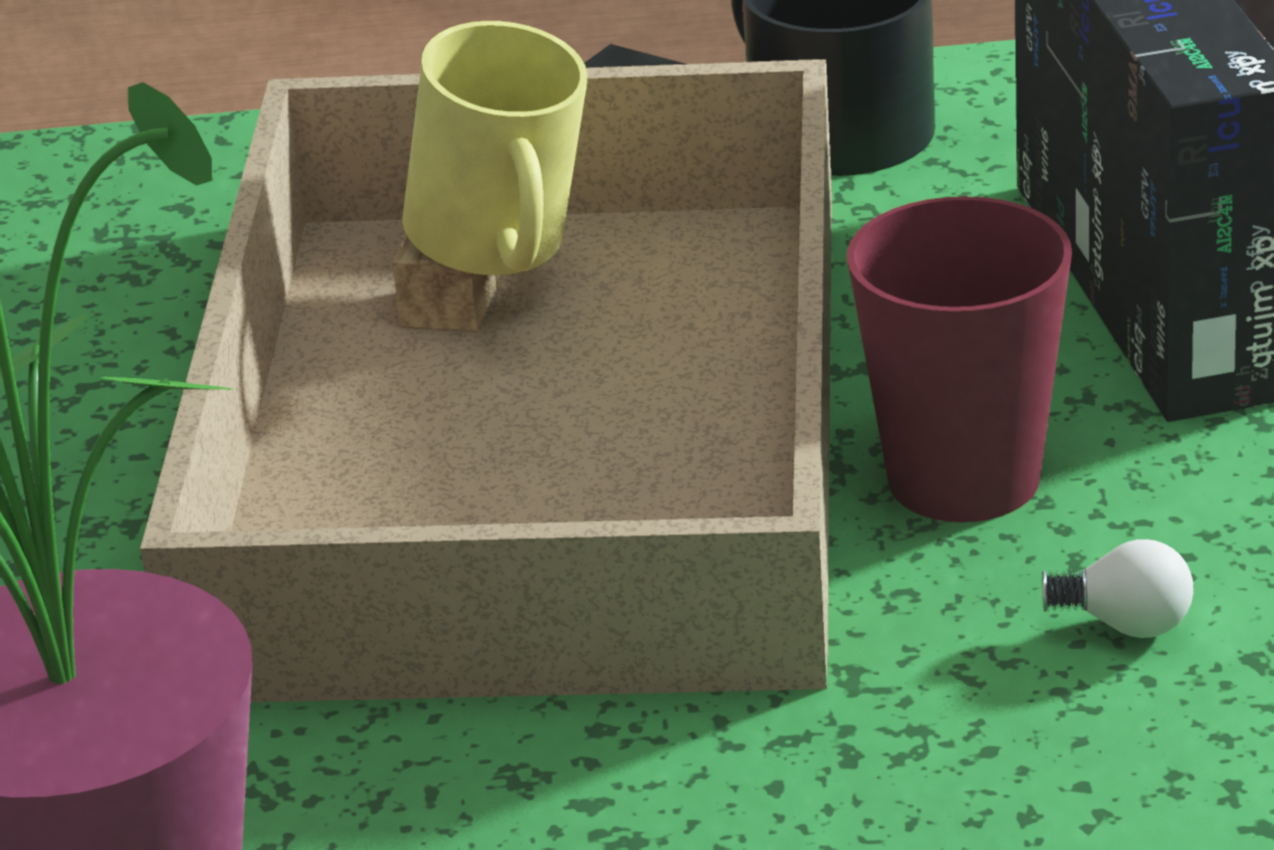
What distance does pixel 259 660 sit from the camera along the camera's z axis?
1.47 meters

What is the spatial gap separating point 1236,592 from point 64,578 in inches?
19.07

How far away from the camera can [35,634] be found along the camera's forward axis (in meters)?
1.29

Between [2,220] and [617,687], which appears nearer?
[617,687]

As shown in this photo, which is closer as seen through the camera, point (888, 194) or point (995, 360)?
point (995, 360)

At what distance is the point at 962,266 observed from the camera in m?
1.57

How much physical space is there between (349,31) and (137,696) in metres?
2.23

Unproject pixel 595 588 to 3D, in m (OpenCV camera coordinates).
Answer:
(-0.016, 0.063, 1.445)

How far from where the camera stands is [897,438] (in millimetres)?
1542

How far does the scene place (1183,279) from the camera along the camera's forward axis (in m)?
1.57

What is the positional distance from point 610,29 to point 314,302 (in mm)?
1748

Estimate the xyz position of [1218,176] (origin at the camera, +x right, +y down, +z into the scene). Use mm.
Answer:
(238, -102, 1545)

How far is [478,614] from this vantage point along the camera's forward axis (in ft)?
4.77

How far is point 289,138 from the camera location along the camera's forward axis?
1.75m

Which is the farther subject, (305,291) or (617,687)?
(305,291)

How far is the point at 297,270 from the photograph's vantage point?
1755 millimetres

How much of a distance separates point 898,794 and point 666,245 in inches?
16.42
